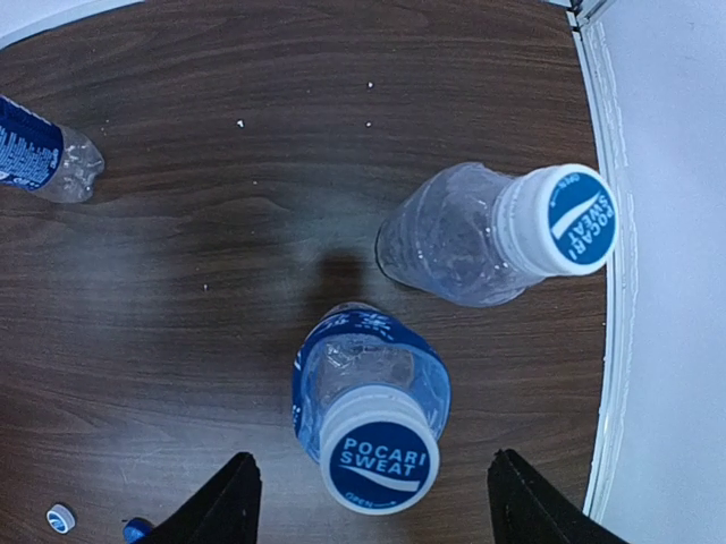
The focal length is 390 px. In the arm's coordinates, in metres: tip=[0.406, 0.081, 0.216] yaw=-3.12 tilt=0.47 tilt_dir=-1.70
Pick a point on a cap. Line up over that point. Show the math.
Cap: at (379, 450)
Spot straight below the gripper: (374, 475)
Offset right in the picture ≈ 0.001 m
Offset up in the picture ≈ 0.012 m
Picture right, in the arm's axes = (cos(yaw), sin(yaw)) = (cos(-3.12), sin(-3.12)) = (-1.000, -0.022)
Picture up, in the arm's axes = (-sin(yaw), cos(yaw)) = (0.022, -1.000)
Move = offset right × picture right + offset up × picture up = 0.001 × (-1.000, -0.022) + 0.012 × (0.022, -1.000) = (-0.001, -0.012) m
Target = tip + move = (0.406, 0.081) + (-0.001, -0.012) = (0.405, 0.069) m
Length of the move = √((-0.001)² + (-0.012)²) = 0.012 m
Lined up to begin with (within 0.02 m)? 0.012 < 0.02, so yes
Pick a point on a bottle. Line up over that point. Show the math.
Bottle: at (480, 235)
Spot straight below the gripper: (374, 475)
Offset right in the picture ≈ 0.037 m
Offset up in the picture ≈ 0.067 m
Picture right, in the arm's axes = (cos(yaw), sin(yaw)) = (cos(-3.12), sin(-3.12)) = (-1.000, -0.022)
Picture up, in the arm's axes = (-sin(yaw), cos(yaw)) = (0.022, -1.000)
Move = offset right × picture right + offset up × picture up = 0.037 × (-1.000, -0.022) + 0.067 × (0.022, -1.000) = (-0.036, -0.068) m
Target = tip + move = (0.406, 0.081) + (-0.036, -0.068) = (0.370, 0.013) m
Length of the move = √((-0.036)² + (-0.068)²) = 0.077 m
Lined up to begin with (within 0.02 m)? 0.077 ≥ 0.02, so no
